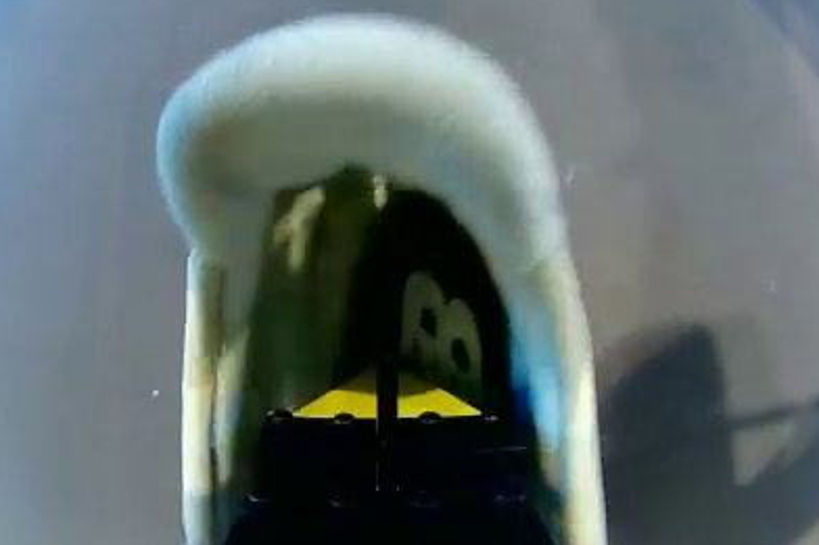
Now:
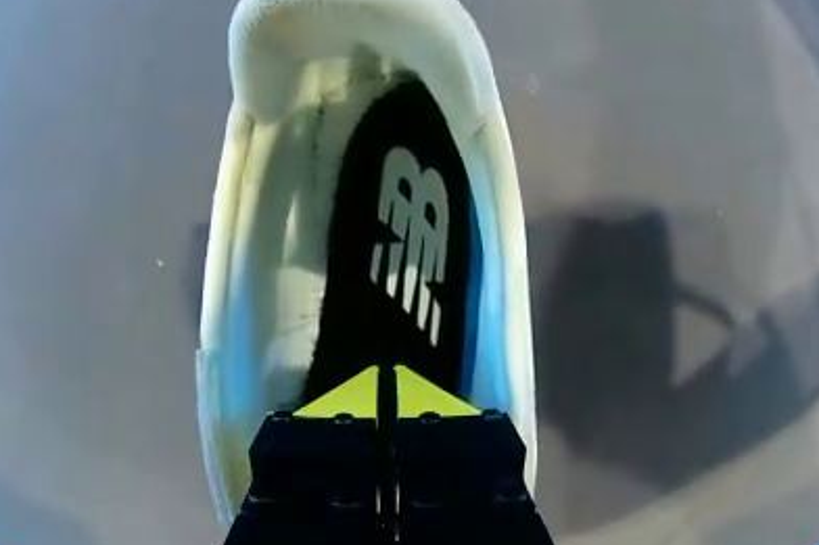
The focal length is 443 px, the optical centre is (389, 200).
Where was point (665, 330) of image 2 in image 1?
[728, 434]
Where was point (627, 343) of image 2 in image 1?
[691, 446]
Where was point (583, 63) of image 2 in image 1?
[623, 136]
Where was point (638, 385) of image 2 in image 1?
[703, 488]
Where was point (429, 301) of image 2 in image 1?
hidden
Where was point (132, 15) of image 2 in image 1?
[113, 99]
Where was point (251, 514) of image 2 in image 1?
on the gripper
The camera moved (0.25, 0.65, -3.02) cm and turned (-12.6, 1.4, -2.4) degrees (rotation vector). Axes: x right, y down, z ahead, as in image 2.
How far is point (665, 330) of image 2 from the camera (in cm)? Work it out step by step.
Same point in image 1: (728, 434)
Lens distortion: too large to triangulate
Estimated depth: about 17.7 cm
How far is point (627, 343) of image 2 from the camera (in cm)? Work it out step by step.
Same point in image 1: (691, 446)
Lens distortion: too large to triangulate
Estimated depth: about 17.7 cm
